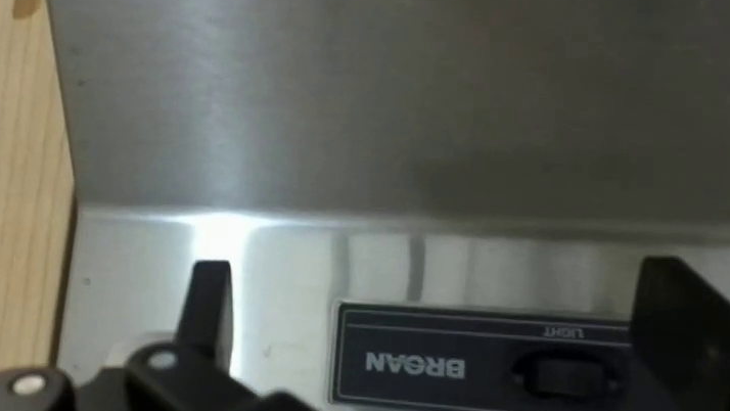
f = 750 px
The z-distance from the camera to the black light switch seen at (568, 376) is 21.9 cm.
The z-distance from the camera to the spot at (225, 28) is 17.8 cm.
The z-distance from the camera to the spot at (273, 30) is 17.8 cm.
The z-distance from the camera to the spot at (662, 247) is 22.3 cm.
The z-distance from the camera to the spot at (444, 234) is 23.4 cm.
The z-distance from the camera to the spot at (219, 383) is 10.6 cm.
